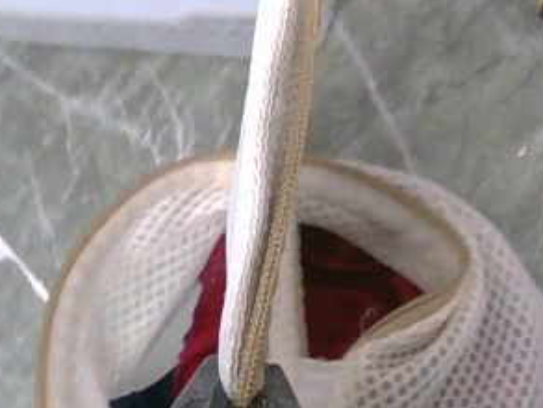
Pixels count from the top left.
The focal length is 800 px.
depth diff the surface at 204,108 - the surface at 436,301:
167 mm
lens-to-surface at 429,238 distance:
277 mm
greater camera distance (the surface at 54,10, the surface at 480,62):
the surface at 480,62
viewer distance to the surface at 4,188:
442 mm
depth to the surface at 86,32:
433 mm
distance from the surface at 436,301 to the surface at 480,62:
175 mm
